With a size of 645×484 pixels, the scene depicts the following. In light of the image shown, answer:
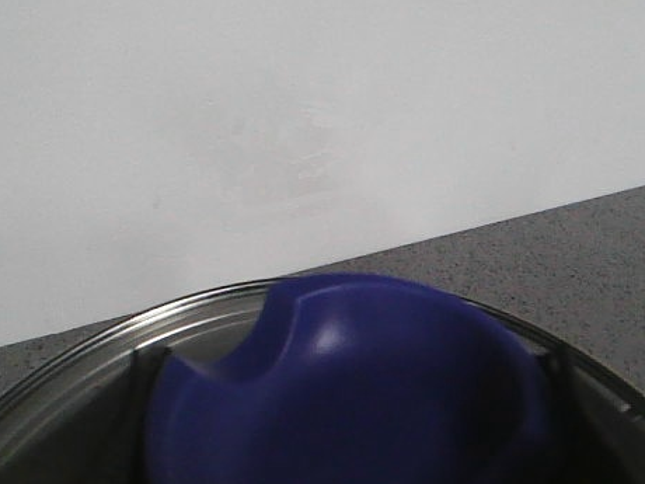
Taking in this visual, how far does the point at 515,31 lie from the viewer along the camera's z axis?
40.2cm

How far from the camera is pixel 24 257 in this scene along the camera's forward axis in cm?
35.9

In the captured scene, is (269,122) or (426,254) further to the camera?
(426,254)

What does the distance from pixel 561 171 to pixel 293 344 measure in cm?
41.8

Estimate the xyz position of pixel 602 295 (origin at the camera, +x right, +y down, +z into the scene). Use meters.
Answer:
(0.171, 0.033, 0.420)

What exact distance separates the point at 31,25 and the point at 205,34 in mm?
75

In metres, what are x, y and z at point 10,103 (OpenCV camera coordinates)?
(-0.139, -0.062, 0.314)

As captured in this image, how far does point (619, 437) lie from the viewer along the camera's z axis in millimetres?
88

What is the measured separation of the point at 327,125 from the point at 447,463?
0.982 feet

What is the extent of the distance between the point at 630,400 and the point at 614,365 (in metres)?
0.23

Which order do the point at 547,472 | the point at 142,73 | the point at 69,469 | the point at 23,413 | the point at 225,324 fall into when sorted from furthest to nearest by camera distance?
the point at 142,73 → the point at 225,324 → the point at 23,413 → the point at 547,472 → the point at 69,469

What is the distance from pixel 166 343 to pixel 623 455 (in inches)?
4.80

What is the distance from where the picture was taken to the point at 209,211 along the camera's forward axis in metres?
0.39

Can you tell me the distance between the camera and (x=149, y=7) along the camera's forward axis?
12.38 inches

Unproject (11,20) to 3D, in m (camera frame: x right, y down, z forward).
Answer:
(-0.131, -0.094, 0.296)

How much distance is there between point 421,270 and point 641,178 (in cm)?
22.0

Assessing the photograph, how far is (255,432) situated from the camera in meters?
0.11

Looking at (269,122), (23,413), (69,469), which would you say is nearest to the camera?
(69,469)

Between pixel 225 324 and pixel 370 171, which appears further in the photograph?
pixel 370 171

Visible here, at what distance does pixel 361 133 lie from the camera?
40.0cm

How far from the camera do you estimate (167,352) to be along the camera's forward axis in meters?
0.11

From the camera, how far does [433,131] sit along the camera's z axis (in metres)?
0.42

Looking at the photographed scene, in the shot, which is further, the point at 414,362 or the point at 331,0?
the point at 331,0
